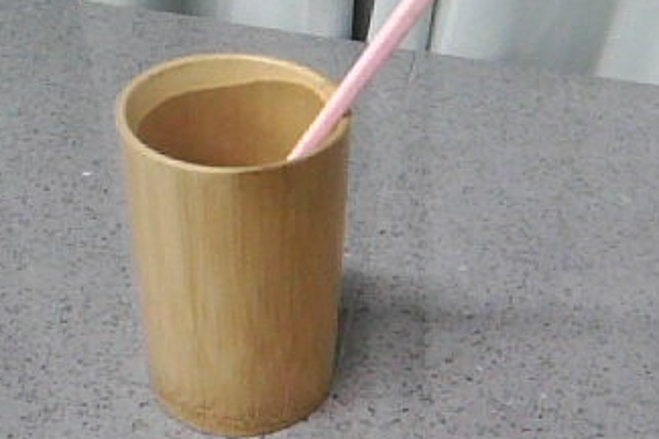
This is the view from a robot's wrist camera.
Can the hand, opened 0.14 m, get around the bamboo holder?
Yes

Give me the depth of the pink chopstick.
0.310 m

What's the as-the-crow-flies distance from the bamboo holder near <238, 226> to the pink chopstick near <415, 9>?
0.090 m

